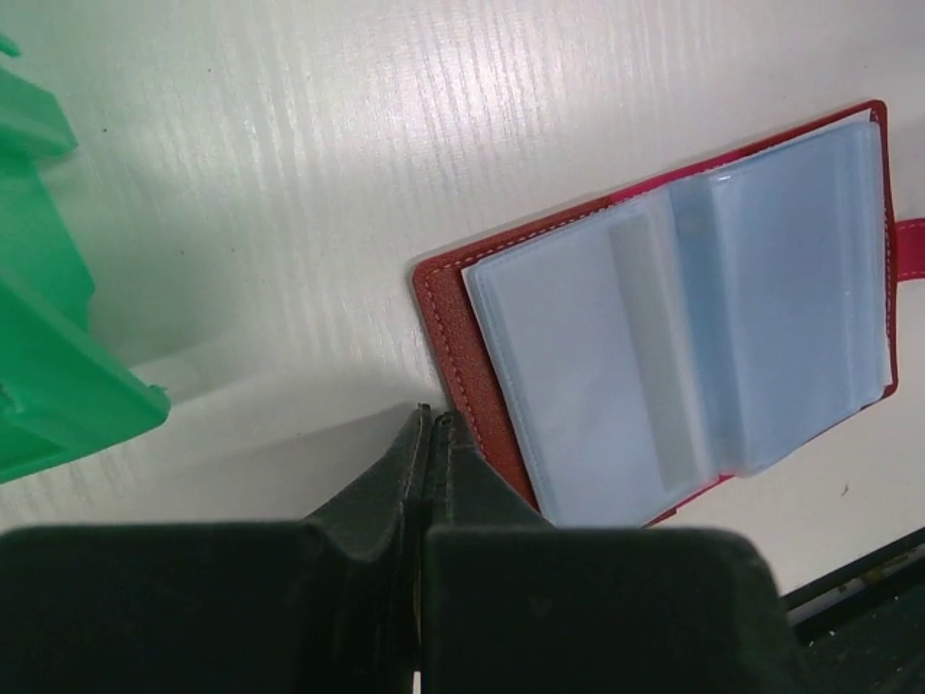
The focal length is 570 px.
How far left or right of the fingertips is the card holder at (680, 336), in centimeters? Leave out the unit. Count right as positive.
+6.9
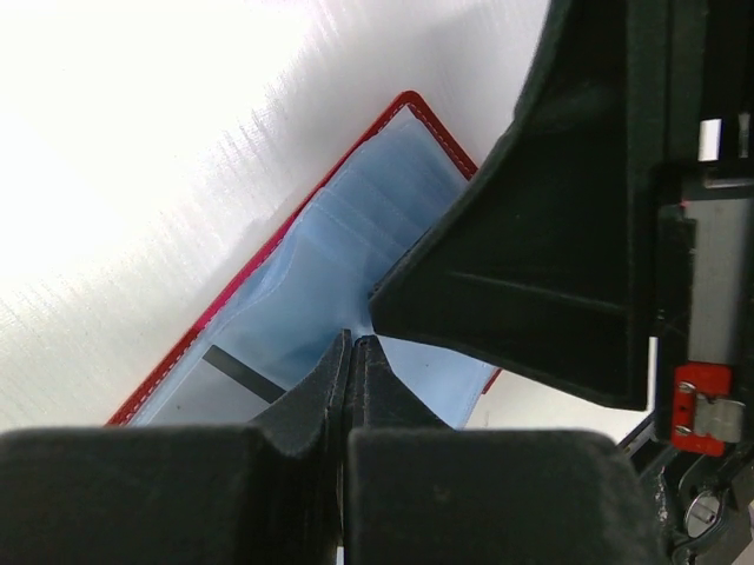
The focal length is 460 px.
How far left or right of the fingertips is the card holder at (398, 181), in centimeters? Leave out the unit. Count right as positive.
+1.2
